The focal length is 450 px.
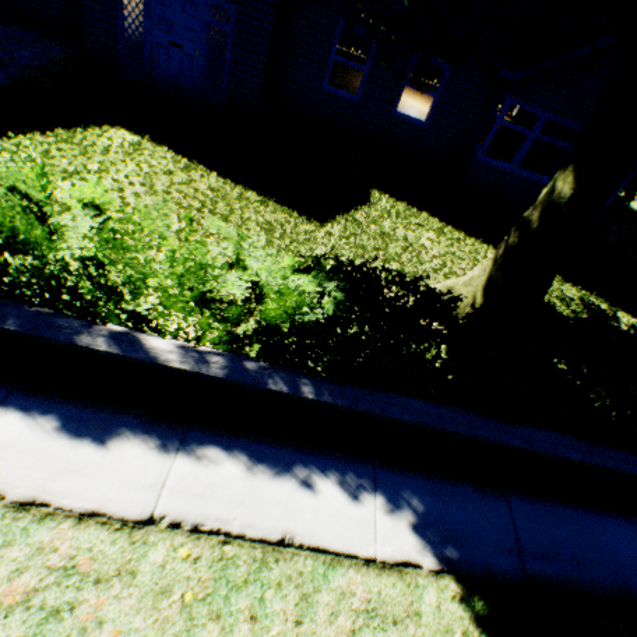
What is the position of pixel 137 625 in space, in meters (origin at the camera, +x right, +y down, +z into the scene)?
(-1.45, 2.49, 3.70)

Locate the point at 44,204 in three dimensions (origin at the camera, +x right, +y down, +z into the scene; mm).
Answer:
(-2756, -1146, 4820)

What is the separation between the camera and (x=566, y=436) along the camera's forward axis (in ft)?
18.0

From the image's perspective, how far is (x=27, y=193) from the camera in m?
4.89

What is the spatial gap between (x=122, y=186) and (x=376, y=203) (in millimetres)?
5303

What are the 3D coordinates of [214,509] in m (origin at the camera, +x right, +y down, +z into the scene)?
(-1.01, 1.90, 4.51)

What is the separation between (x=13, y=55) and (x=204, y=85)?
4.00 m

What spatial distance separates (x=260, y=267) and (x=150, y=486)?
96.5 inches

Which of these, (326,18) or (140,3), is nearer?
(326,18)

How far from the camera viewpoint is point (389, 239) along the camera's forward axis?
9.34 m

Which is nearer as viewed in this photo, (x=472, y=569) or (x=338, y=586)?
(x=338, y=586)

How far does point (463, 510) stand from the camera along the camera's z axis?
5.15 metres

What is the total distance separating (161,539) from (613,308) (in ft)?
34.3

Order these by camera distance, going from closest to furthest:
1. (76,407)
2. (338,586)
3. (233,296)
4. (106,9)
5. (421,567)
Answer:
(338,586)
(421,567)
(76,407)
(233,296)
(106,9)

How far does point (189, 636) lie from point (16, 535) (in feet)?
5.56

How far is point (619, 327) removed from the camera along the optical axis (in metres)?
9.25

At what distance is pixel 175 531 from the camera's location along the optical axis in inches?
168

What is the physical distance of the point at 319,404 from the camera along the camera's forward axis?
16.5 ft

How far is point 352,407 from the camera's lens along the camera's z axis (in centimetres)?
499

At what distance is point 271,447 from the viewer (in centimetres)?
514

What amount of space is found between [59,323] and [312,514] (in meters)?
3.23

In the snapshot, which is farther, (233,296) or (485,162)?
(485,162)

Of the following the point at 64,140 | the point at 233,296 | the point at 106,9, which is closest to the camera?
the point at 233,296
